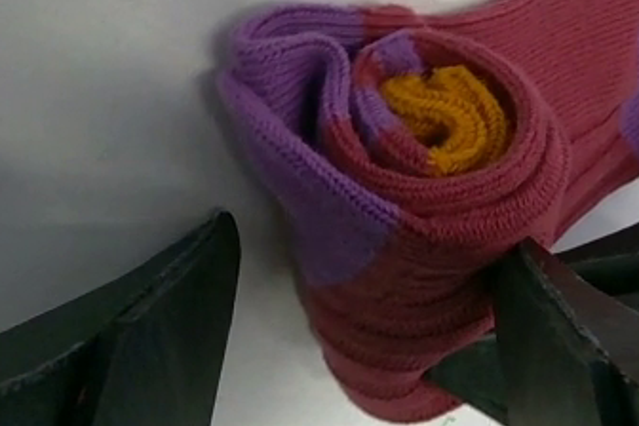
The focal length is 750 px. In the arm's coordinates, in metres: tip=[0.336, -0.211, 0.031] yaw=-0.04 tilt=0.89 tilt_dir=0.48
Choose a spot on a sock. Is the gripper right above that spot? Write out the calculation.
Sock: at (369, 111)
Going straight down, the gripper lands at: (289, 197)
Offset right in the picture ≈ 0.003 m
Offset up in the picture ≈ 0.026 m
Picture right, in the arm's axes = (cos(yaw), sin(yaw)) = (cos(-0.04), sin(-0.04)) = (0.999, -0.040)
Picture up, in the arm's axes = (-sin(yaw), cos(yaw)) = (0.040, 0.999)
Move = offset right × picture right + offset up × picture up = 0.003 × (0.999, -0.040) + 0.026 × (0.040, 0.999) = (0.004, 0.026) m
New position = tip + move = (0.336, -0.211) + (0.004, 0.026) = (0.340, -0.185) m
Distance to move = √(0.004² + 0.026²) = 0.026 m
Lined up (within 0.02 m)? 0.026 ≥ 0.02, so no
